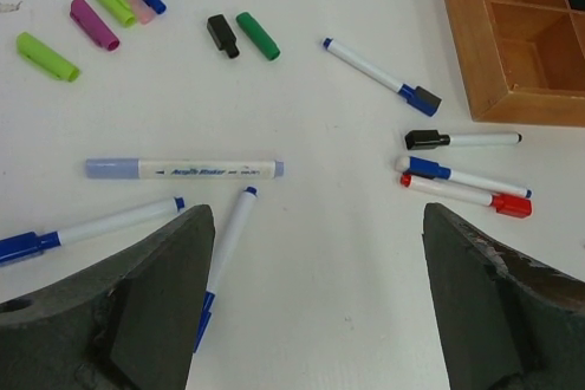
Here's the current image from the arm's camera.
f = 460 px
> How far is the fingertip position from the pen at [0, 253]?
19.5 cm
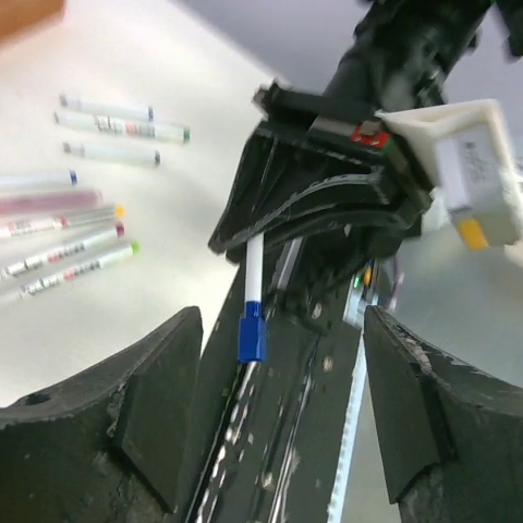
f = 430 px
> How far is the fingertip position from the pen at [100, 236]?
26.4 cm
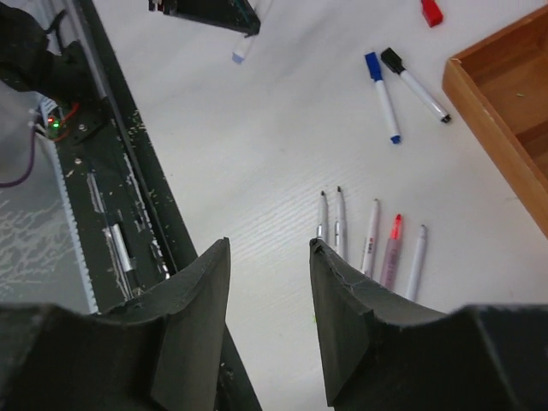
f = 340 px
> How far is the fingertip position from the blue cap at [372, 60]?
29.3 cm
